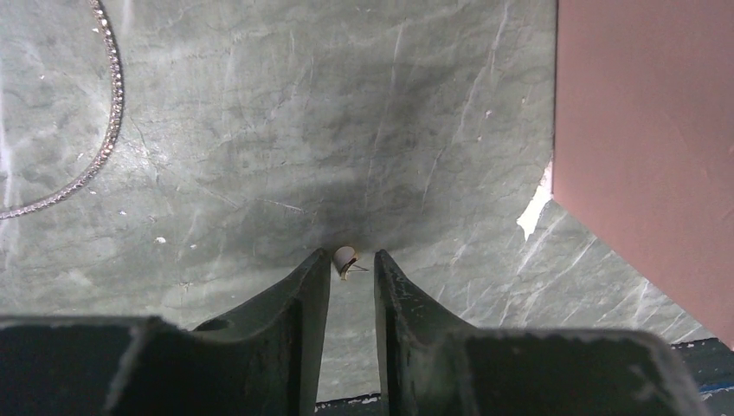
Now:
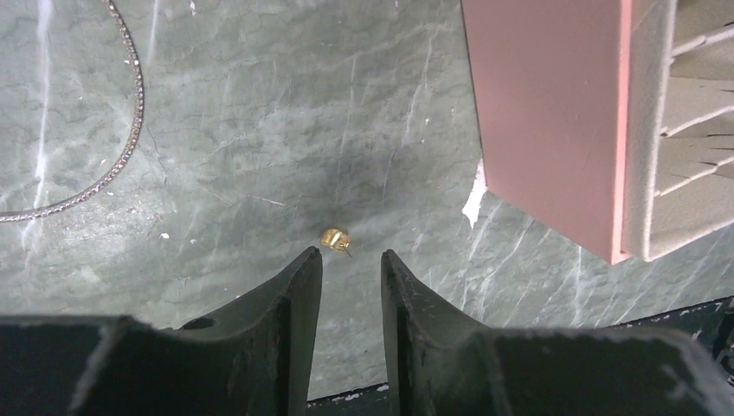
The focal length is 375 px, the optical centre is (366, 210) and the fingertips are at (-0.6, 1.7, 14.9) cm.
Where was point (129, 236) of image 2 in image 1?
[119, 239]
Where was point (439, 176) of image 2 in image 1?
[494, 181]
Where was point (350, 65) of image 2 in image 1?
[394, 38]
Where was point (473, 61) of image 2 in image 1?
[561, 34]
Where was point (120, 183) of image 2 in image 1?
[104, 181]
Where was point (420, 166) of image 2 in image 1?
[472, 169]
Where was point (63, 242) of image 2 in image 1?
[45, 243]
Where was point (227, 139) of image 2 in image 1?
[231, 131]
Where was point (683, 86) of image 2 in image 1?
out of view
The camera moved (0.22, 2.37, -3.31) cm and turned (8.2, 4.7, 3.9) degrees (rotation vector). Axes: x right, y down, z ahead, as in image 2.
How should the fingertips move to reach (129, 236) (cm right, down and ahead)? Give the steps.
Same point in image 1: (119, 239)
Lens distortion: small
Corrected for the turn = (119, 239) rotated by (-8.2, -4.7, -3.9) degrees = (70, 317)
Parallax in y = 317 - 236 = 81 px
Pixels from centre = 317 - 210 = 107 px
Depth = (focal length * move down - pixels from centre * move ahead) / parallax = (375 * 2.37 - 107 * (-3.31)) / 81 = (888.75 - (-354.17)) / 81 = 1242.92 / 81 = 15.3 cm
Right of the camera = (x - centre x) * depth / focal length = (129 - 366) * 15.3 / 375 = -9.7 cm
Down from the camera = (y - centre y) * depth / focal length = (236 - 210) * 15.3 / 375 = 1.1 cm
From the fingertips = (right, down, depth) - fingertips = (-9.7, 1.1, 15.3) - (-0.6, 1.7, 14.9) = (-9.1, -0.6, 0.4) cm
Between the fingers? no
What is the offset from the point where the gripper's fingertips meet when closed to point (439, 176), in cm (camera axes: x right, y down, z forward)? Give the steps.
Same point in image 1: (494, 181)
Lens distortion: small
Corrected for the turn = (494, 181) rotated by (-8.2, -4.7, -3.9) degrees = (460, 227)
Parallax in y = 227 - 176 = 51 px
Pixels from centre = 227 - 210 = 17 px
Depth = (focal length * move down - pixels from centre * move ahead) / parallax = (375 * 2.37 - 17 * (-3.31)) / 51 = (888.75 - (-56.27)) / 51 = 945.02 / 51 = 18.5 cm
Right of the camera = (x - centre x) * depth / focal length = (439 - 366) * 18.5 / 375 = 3.6 cm
Down from the camera = (y - centre y) * depth / focal length = (176 - 210) * 18.5 / 375 = -1.7 cm
From the fingertips = (right, down, depth) - fingertips = (3.6, -1.7, 18.5) - (-0.6, 1.7, 14.9) = (4.2, -3.4, 3.6) cm
Between the fingers? no
